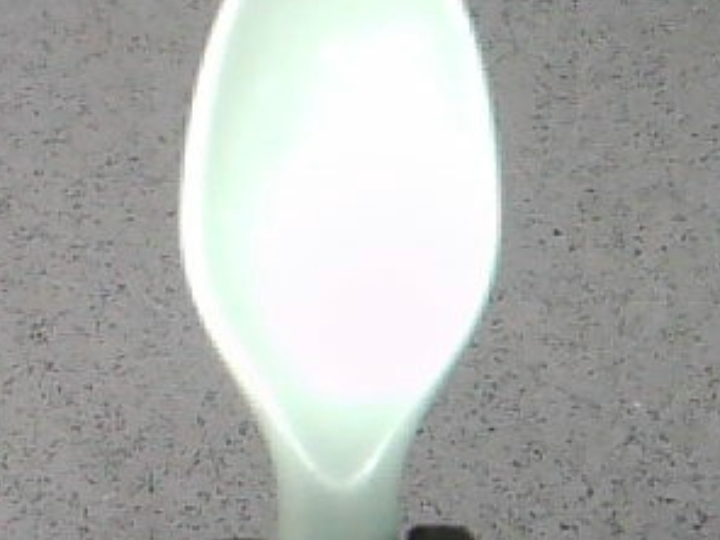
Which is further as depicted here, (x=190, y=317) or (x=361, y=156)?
(x=190, y=317)

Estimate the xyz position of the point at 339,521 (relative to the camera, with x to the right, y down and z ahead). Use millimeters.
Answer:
(-2, 25, 116)

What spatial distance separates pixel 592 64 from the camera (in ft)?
1.694

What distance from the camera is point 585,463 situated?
1.391 feet

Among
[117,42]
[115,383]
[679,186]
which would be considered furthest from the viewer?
[117,42]

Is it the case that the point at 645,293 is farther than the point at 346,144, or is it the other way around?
the point at 645,293

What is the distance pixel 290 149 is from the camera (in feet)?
0.457

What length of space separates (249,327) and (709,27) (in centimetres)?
44.1

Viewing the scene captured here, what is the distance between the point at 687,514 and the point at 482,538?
0.071 meters

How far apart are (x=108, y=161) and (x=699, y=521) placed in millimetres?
266

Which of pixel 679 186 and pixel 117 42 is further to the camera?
pixel 117 42

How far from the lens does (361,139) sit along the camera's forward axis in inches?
5.52

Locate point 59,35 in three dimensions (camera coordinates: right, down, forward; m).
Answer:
(-0.130, -0.102, 0.524)

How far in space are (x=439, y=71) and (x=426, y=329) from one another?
0.102 ft

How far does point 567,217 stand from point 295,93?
13.68 inches

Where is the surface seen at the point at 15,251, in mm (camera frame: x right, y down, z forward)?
(-134, -7, 468)

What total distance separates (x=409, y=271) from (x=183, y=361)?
0.318m

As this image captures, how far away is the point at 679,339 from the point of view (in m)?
0.450

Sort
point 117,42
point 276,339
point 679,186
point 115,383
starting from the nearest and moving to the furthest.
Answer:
point 276,339 → point 115,383 → point 679,186 → point 117,42

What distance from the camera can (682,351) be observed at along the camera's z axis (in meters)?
0.447

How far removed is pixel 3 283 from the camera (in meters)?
0.460

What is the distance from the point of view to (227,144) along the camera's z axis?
138 mm

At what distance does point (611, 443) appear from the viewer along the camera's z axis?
0.428m
